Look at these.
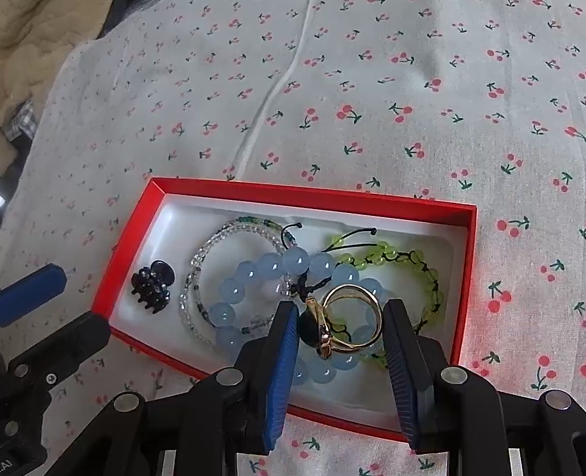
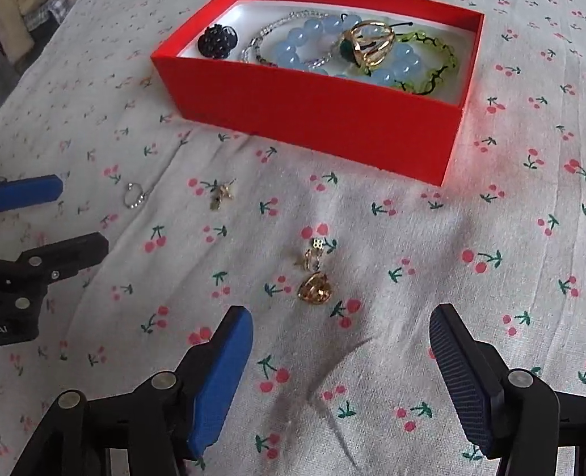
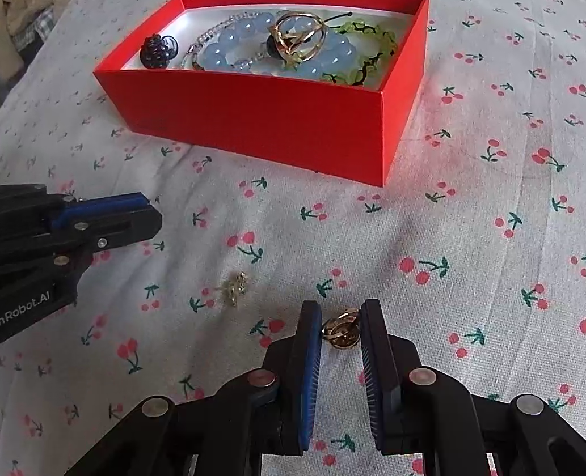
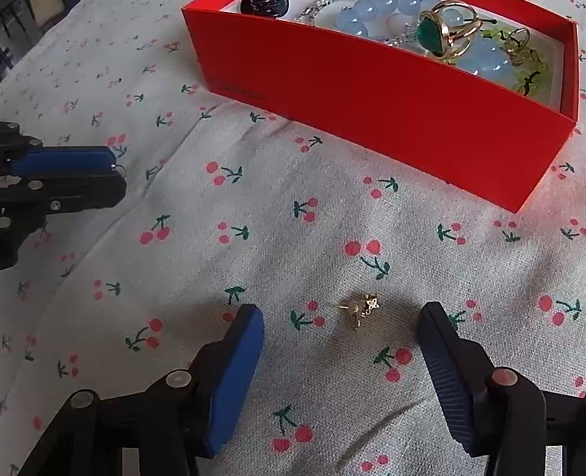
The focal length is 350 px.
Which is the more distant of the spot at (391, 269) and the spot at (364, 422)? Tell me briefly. Looks like the spot at (391, 269).
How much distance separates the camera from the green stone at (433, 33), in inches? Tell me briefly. Estimated at 4.5 inches.
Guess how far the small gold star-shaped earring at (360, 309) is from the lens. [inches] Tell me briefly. 4.7 inches, roughly.
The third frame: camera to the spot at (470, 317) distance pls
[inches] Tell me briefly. The camera is 4.5 inches from the spot at (470, 317).
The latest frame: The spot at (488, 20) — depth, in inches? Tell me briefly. It's about 5.1 inches away.
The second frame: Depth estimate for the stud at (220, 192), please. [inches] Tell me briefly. About 7.6 inches from the camera.
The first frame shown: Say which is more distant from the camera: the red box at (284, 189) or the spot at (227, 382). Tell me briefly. The red box at (284, 189), by depth.
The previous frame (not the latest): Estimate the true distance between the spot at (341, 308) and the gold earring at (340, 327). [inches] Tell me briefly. Best guess: 0.5 inches.
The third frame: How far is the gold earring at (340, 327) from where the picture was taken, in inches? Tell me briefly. Its depth is about 4.8 inches.
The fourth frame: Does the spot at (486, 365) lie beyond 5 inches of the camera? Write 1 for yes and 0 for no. 0
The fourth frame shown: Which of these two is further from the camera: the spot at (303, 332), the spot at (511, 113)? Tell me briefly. The spot at (303, 332) sits farther back.
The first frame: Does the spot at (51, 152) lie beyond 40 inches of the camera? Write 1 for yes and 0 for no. 0
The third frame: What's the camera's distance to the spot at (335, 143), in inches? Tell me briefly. 5.6 inches, roughly.
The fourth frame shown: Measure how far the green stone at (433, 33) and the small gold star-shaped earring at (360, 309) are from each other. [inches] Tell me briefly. 4.4 inches
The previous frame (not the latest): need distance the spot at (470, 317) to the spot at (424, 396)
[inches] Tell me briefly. 2.4 inches
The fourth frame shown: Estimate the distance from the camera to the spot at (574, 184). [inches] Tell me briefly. The camera is 4.9 inches from the spot at (574, 184).
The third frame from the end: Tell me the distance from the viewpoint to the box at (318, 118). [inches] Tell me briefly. Its depth is about 6.5 inches.
